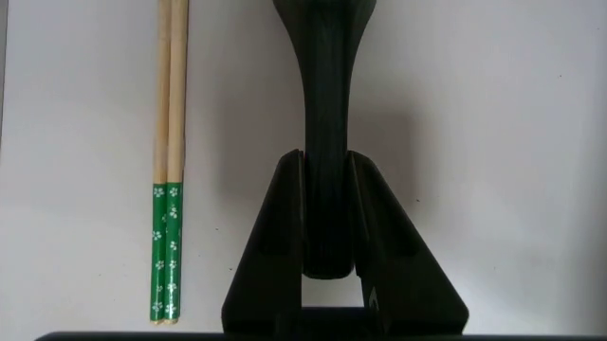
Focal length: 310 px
Q: I want to know how far point (554,317) is from point (166,29). Report lengths in millimeters. Number only.
A: 249
Q: Report the depth value at point (192,314). Report lengths in millimeters. Number only.
A: 165
Q: How far away does point (403,79) sit from the point where this was shot? Report lengths in millimeters. Number only.
A: 157
Q: Is point (445,140) nearer than 200 mm to the camera or not?
A: Yes
Q: Tell me the distance from the camera to point (166,29). Report lengths in millimeters. Number only.
A: 160
